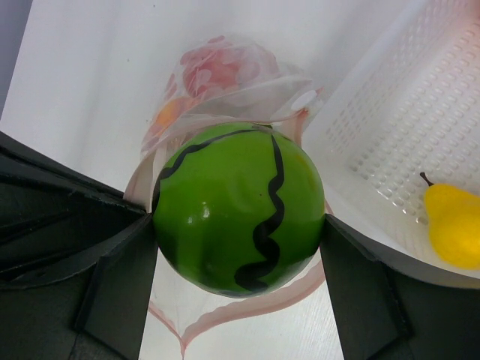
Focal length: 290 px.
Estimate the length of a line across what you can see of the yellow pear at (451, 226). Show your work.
Actual size ≈ 8.0 cm
Edges: (451, 185), (451, 265)
Size in the image = 265 - 185 = 80 px
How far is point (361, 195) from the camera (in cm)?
34.8
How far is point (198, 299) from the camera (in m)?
0.402
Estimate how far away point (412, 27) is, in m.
0.258
